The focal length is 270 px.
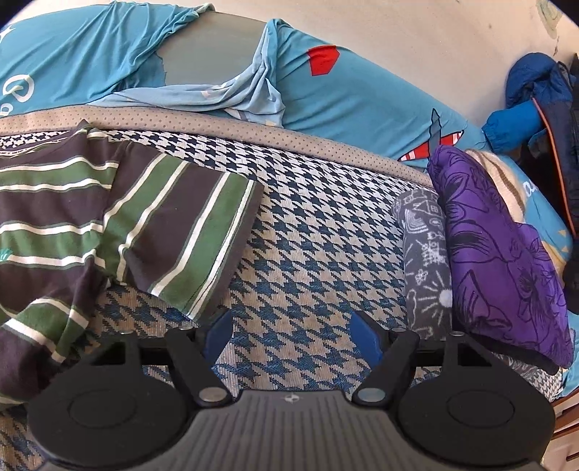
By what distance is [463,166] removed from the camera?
24.5cm

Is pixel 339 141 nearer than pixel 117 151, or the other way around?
pixel 117 151

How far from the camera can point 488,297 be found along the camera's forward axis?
0.161m

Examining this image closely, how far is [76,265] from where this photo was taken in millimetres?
157

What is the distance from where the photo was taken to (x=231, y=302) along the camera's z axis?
7.71 inches

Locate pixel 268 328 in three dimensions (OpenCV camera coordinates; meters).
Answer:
(-0.018, 0.059, 0.202)

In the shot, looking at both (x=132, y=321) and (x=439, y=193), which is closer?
(x=132, y=321)

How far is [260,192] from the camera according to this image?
276 mm

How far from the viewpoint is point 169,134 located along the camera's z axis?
0.292 metres

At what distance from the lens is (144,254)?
188mm

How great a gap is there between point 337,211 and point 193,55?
287 mm

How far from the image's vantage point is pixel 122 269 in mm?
176

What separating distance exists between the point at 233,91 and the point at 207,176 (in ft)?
0.466

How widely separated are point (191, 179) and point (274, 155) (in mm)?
129

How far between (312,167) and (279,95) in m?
0.112

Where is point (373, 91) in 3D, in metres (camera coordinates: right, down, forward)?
(0.139, -0.269, 0.382)

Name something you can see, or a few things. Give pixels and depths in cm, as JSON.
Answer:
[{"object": "blue-and-cream houndstooth cover", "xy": [311, 253], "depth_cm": 26.1}, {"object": "rolled grey printed cloth", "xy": [423, 260], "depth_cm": 24.8}, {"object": "purple flowered cloth", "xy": [502, 253], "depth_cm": 18.9}, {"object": "turquoise sheet", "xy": [361, 94], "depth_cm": 37.8}]

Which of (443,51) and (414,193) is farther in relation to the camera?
(443,51)
